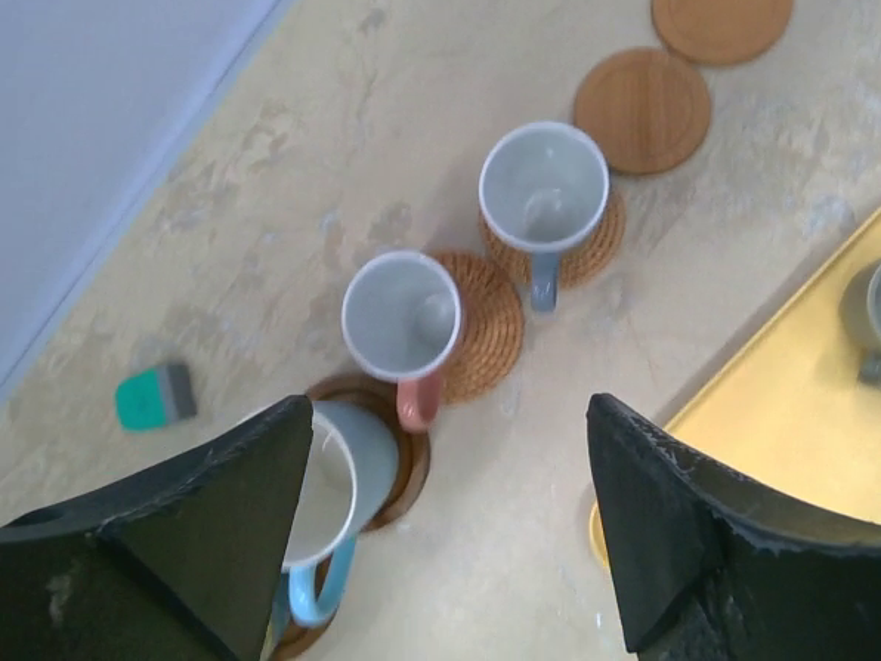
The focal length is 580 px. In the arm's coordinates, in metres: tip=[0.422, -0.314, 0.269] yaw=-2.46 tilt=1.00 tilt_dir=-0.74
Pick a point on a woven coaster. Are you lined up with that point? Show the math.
Woven coaster: pixel (488, 351)
Where the gripper would land if lowered vertically: (546, 402)
Error right in the picture ~ -0.038 m
Error up in the picture ~ 0.034 m
Picture right, in the arm's axes = (cos(yaw), sin(yaw)) = (cos(-2.46), sin(-2.46)) = (-0.777, -0.630)
Picture up, in the arm's axes = (-sin(yaw), cos(yaw)) = (0.630, -0.777)
Move = error right * picture right + error up * picture up = -0.038 * (-0.777, -0.630) + 0.034 * (0.630, -0.777) = (0.051, -0.002) m
New position = tip + move = (0.422, -0.314) + (0.051, -0.002) = (0.473, -0.316) m
Distance to move = sqrt(0.051**2 + (-0.002)**2) = 0.051 m
Lined up (within 0.02 m)? 0.051 >= 0.02, so no
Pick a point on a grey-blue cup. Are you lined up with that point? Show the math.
Grey-blue cup: pixel (543, 176)
Where the gripper would land if lowered vertically: (546, 402)
Error right in the picture ~ 0.008 m
Error up in the picture ~ 0.131 m
Picture right, in the arm's axes = (cos(yaw), sin(yaw)) = (cos(-2.46), sin(-2.46)) = (-0.777, -0.630)
Picture up, in the arm's axes = (-sin(yaw), cos(yaw)) = (0.630, -0.777)
Move = error right * picture right + error up * picture up = 0.008 * (-0.777, -0.630) + 0.131 * (0.630, -0.777) = (0.076, -0.107) m
New position = tip + move = (0.422, -0.314) + (0.076, -0.107) = (0.498, -0.421) m
Distance to move = sqrt(0.076**2 + (-0.107)**2) = 0.131 m
Lined up (within 0.02 m)? 0.131 >= 0.02, so no
